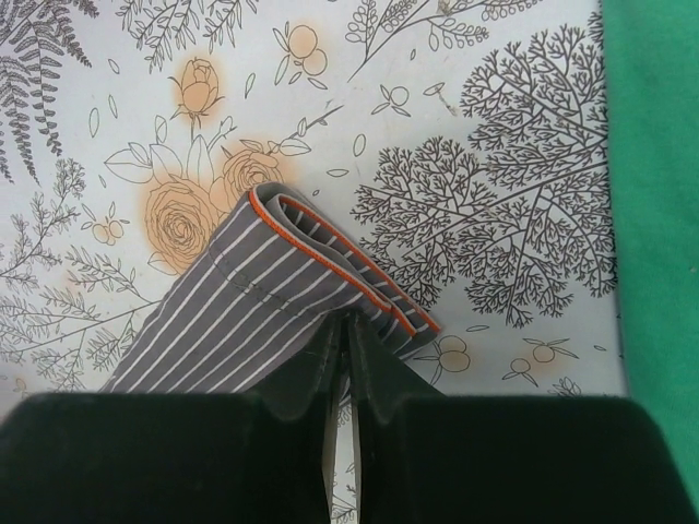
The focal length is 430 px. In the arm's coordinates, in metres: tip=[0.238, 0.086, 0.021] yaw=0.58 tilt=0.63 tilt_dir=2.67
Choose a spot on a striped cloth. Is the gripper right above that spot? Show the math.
Striped cloth: pixel (275, 268)
Going straight down, the gripper lands at: (345, 321)
Error right in the picture ≈ -0.021 m
Error up in the picture ≈ 0.020 m
Picture right, in the arm's axes = (cos(yaw), sin(yaw)) = (cos(0.58), sin(0.58)) = (0.836, 0.548)
Picture up, in the arm's axes = (-sin(yaw), cos(yaw)) = (-0.548, 0.836)
Move = error right · picture right + error up · picture up = -0.021 · (0.836, 0.548) + 0.020 · (-0.548, 0.836) = (-0.029, 0.005) m
New position = tip + move = (0.238, 0.086) + (-0.029, 0.005) = (0.209, 0.091) m
Distance to move = √((-0.029)² + 0.005²) = 0.029 m
Lined up (within 0.02 m)? 0.029 ≥ 0.02, so no
